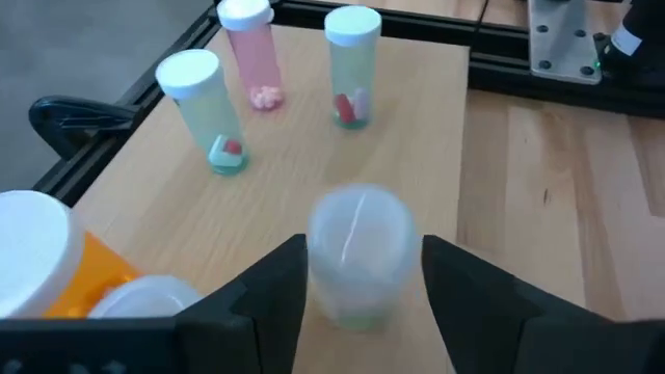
In the camera's view, should the gripper head left or right to get from the pink bottle at (251,47) to the white cap at (47,261)? Format: JSON

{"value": "left"}

If a cover slid in from the right edge of the image, would the pink bottle at (251,47) be hidden before or after the white cap at (47,261)? Format: JSON

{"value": "before"}

In a y-up frame laid over the photo, is the y component of the offset vector from the white cap at (47,261) toward the pink bottle at (251,47) negative or positive? Format: JSON

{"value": "positive"}

